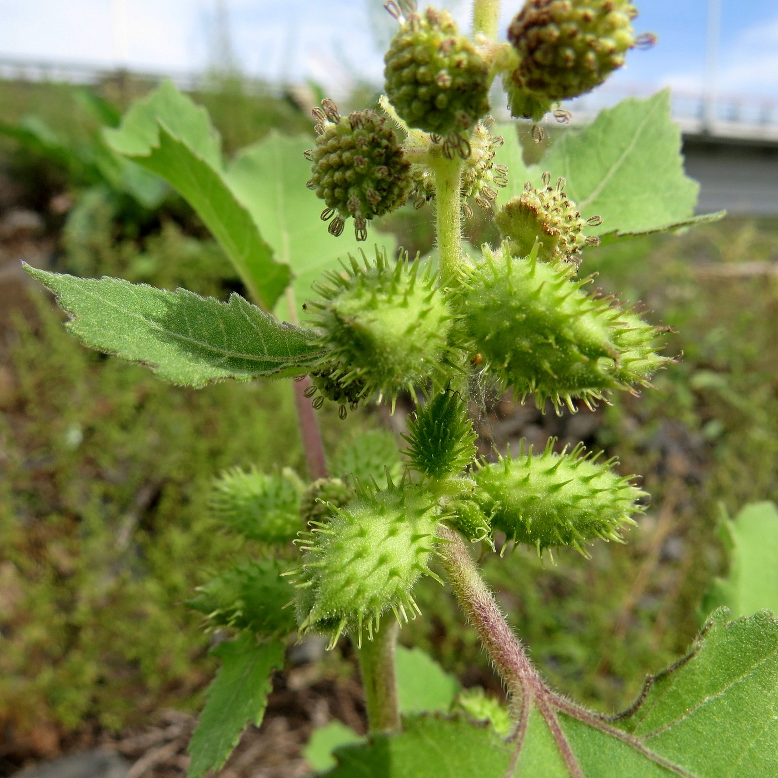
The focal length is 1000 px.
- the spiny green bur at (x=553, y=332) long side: 2 centimetres
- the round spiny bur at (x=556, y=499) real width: 1 centimetre
